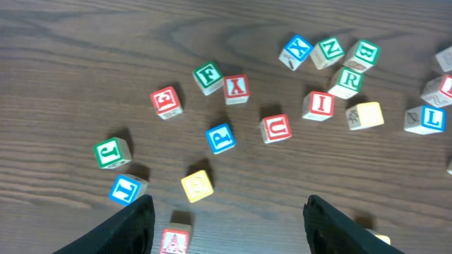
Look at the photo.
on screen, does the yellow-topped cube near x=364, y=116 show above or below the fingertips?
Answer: Above
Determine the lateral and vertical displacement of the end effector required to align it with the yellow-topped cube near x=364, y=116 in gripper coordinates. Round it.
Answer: 7 inches to the right, then 2 inches down
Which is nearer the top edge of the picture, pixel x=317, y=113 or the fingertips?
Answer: Pixel x=317, y=113
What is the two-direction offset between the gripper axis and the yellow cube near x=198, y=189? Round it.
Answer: 1 inch to the left, then 5 inches down
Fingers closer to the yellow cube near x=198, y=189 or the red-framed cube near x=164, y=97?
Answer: The yellow cube
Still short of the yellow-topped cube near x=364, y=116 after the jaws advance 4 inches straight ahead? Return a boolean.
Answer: True
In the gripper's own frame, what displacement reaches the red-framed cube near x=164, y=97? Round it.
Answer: 3 inches to the left, then 1 inch down, then 8 inches forward
